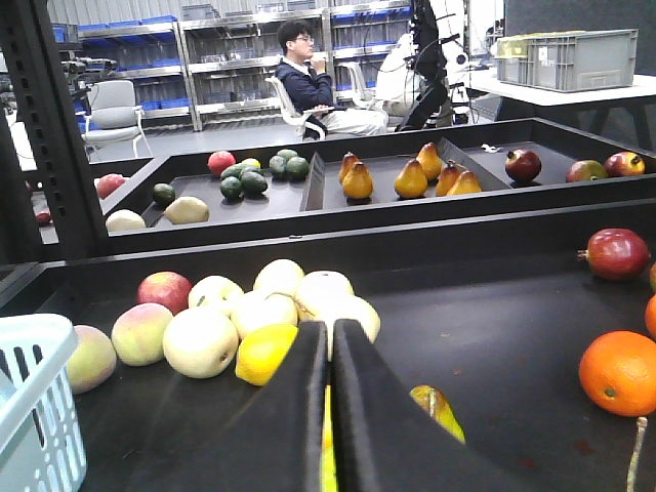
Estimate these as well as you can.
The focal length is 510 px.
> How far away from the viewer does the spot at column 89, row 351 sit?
595 mm
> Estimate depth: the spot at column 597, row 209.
814 mm
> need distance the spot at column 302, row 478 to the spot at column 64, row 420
449 mm
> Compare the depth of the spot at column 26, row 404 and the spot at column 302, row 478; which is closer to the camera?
the spot at column 302, row 478
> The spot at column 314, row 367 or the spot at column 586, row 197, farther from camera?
the spot at column 586, row 197
